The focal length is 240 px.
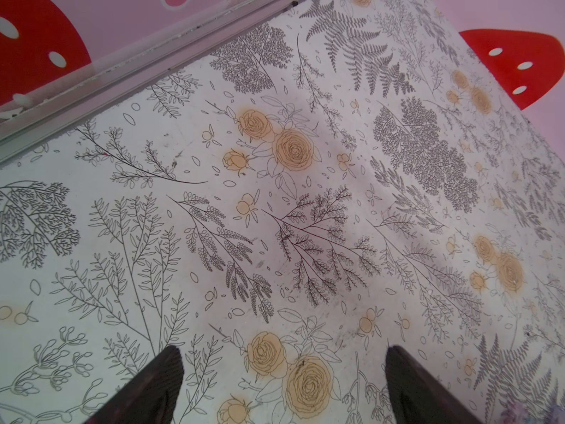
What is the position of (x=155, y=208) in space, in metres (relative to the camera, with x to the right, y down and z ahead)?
(-0.093, -0.002, 0.176)

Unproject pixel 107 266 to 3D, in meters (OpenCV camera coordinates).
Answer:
(-0.115, 0.034, 0.158)

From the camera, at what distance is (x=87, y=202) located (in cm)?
16.5

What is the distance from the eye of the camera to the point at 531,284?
0.270m

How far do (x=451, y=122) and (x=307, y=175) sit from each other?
22.4 cm

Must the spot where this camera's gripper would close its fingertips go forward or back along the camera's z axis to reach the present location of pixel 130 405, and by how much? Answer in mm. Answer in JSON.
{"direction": "back", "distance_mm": 30}

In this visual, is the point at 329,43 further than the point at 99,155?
Yes

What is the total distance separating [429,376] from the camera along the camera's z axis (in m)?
0.072

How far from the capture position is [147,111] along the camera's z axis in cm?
19.4

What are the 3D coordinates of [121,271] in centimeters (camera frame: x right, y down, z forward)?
(-10.7, 3.7, 15.9)

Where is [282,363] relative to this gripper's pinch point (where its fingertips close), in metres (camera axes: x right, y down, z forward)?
(-0.002, 0.051, 0.078)

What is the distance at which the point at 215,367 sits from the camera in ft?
0.523

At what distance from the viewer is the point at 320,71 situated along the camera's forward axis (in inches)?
10.24

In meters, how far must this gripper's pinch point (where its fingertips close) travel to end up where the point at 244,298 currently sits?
0.089

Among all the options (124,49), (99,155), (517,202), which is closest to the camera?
(99,155)

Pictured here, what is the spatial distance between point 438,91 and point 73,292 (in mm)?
423

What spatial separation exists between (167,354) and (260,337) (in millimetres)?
98

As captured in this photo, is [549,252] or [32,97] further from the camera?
[549,252]

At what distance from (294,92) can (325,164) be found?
76 millimetres

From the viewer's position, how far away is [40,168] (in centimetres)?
16.2

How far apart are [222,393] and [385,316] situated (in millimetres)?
143

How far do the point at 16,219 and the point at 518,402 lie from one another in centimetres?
43.9

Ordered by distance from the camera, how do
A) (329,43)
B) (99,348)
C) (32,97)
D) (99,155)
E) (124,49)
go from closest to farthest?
(99,348) < (99,155) < (32,97) < (124,49) < (329,43)

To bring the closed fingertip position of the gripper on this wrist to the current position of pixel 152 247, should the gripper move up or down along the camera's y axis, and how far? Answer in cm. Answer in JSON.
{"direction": "up", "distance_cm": 3.0}

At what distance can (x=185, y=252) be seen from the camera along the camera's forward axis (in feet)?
0.570

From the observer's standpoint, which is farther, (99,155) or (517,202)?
(517,202)

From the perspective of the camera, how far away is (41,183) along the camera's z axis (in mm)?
160
